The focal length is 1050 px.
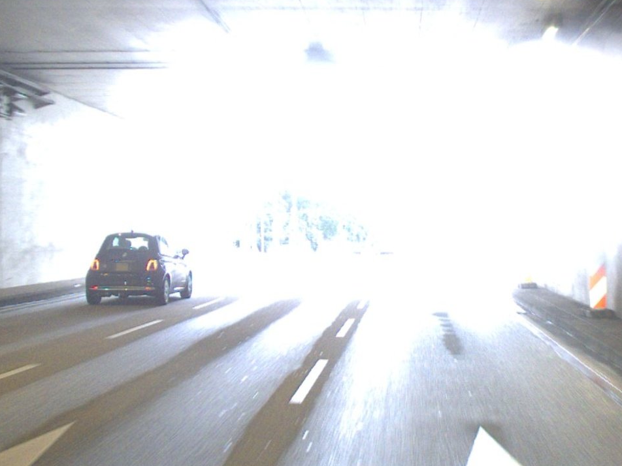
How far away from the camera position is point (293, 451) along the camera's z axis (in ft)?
24.4

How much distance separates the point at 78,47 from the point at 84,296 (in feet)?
20.7

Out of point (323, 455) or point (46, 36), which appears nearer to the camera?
point (323, 455)

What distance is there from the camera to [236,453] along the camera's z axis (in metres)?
7.39

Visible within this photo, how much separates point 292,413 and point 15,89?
17.2 m

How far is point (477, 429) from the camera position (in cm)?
806

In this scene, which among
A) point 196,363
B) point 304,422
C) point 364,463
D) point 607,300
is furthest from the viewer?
point 607,300

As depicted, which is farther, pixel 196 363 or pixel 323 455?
pixel 196 363

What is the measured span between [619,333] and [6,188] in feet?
52.9

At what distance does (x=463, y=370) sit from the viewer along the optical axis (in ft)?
37.4

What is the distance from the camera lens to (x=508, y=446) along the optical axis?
291 inches

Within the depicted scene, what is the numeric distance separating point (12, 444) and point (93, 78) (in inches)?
752

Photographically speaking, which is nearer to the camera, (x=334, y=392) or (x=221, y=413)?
(x=221, y=413)

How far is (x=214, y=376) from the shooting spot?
1127 cm

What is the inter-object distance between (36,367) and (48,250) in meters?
16.1

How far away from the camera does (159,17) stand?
745 inches

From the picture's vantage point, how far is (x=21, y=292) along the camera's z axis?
2448 cm

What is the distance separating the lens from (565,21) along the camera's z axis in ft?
62.1

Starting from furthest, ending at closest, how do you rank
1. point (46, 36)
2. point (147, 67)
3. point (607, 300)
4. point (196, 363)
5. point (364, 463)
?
point (147, 67) → point (46, 36) → point (607, 300) → point (196, 363) → point (364, 463)

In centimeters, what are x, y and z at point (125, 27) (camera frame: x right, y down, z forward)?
(-334, -357, 1972)

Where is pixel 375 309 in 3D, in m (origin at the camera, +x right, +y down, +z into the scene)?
(1.25, 1.40, 20.32)

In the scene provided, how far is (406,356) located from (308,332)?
11.7 feet

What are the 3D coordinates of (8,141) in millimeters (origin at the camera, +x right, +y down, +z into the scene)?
(-6929, -2018, 25322)
